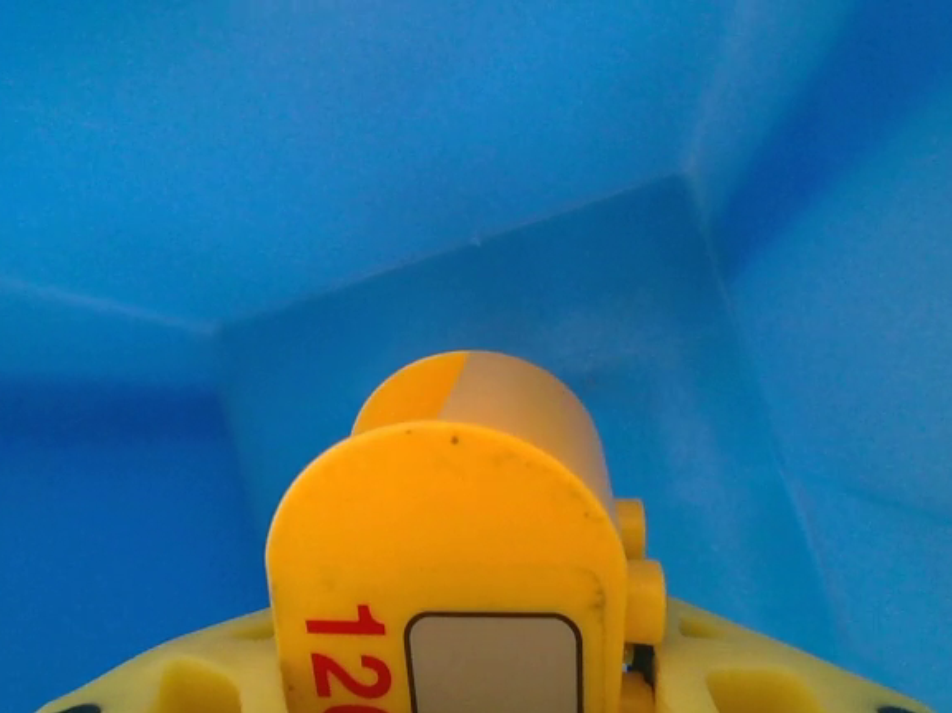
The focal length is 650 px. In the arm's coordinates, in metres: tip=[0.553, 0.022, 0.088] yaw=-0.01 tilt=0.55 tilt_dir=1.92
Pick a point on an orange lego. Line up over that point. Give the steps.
Orange lego: pixel (451, 545)
Spot straight below the gripper: (486, 633)
Gap right in the image ≈ 0.004 m
Gap up in the image ≈ 0.018 m
Image right, in the arm's axes = (cos(yaw), sin(yaw)) = (cos(-0.01), sin(-0.01)) = (1.000, -0.010)
Image up, in the arm's axes = (-sin(yaw), cos(yaw)) = (0.010, 1.000)
Move = gap right · image right + gap up · image up = 0.004 · (1.000, -0.010) + 0.018 · (0.010, 1.000) = (0.004, 0.018) m
Target = tip + move = (0.553, 0.022) + (0.004, 0.018) = (0.557, 0.040) m
Length of the move = √(0.004² + 0.018²) = 0.018 m
Lined up before moving (within 0.02 m)? 0.018 < 0.02, so yes
